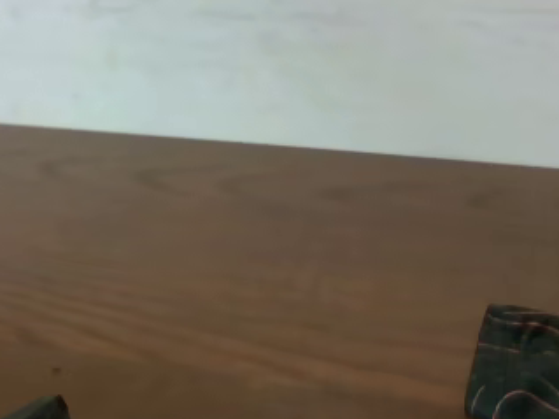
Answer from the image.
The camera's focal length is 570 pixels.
Question: From this vantage point, how far off is the spot at (226, 214)?
A: 20 inches
B: 9 inches
Answer: A

Question: Estimate the real-world distance between the spot at (349, 67) and the spot at (141, 383).
A: 21 inches
B: 29 inches
C: 15 inches
D: 41 inches
Answer: C

Question: how far behind the spot at (141, 383), depth-wise, is the spot at (349, 67)?
A: 5 inches
B: 9 inches
Answer: B

Question: Need depth of the spot at (356, 263) from the camera.
A: 17 inches
B: 12 inches
Answer: A

Question: Pick the nearer of the spot at (163, 397) and the spot at (76, 221).
A: the spot at (76, 221)
B: the spot at (163, 397)
Answer: B

